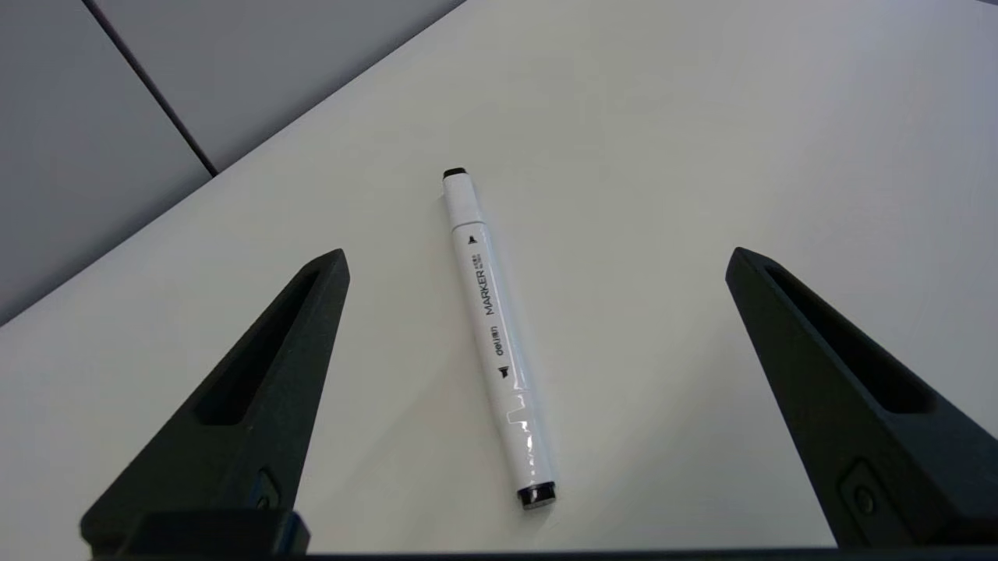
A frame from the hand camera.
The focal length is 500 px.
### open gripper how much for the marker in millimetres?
15 mm.

